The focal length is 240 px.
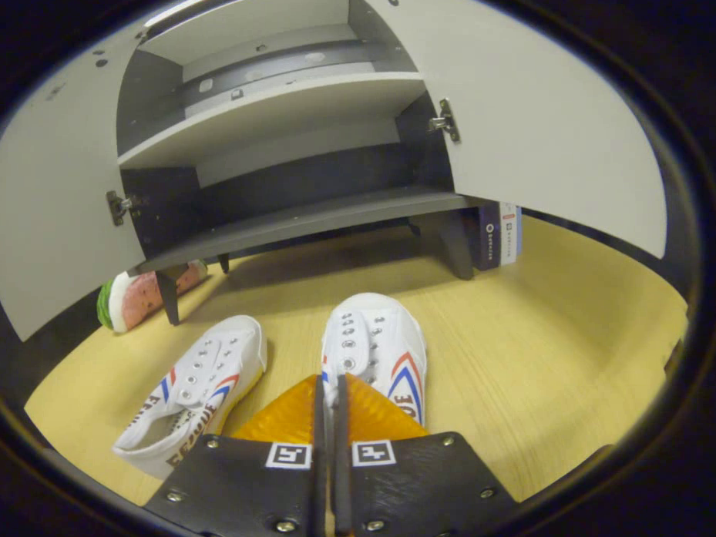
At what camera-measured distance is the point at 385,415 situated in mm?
97

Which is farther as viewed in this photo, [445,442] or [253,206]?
[253,206]

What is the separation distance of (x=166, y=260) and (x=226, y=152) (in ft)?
0.95

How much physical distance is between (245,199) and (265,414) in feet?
1.52

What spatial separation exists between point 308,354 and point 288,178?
37.4 centimetres

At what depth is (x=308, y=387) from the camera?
0.13 m

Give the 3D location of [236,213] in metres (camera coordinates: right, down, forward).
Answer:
(-0.257, -0.141, 0.442)

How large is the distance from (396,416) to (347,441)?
0.106 feet

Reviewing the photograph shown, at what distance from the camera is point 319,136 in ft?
1.21

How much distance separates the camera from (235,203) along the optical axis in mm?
429

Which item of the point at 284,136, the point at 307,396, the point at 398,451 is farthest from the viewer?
the point at 284,136

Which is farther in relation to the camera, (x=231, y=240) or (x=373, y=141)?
(x=373, y=141)

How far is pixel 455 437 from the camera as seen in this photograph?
0.205 feet

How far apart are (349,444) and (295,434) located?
26 millimetres

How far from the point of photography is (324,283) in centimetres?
32.3

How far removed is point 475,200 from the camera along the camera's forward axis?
203mm

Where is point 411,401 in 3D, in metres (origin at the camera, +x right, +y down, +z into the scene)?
(0.037, 0.093, 0.120)

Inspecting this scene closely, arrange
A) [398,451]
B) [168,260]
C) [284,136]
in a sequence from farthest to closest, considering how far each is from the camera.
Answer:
1. [284,136]
2. [168,260]
3. [398,451]

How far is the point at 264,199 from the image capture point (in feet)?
1.42

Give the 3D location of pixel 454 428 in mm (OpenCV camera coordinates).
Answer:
(73, 120, 109)

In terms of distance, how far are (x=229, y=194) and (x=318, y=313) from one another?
35.9cm

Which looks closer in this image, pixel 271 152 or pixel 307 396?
pixel 307 396

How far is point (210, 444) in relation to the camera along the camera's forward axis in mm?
48
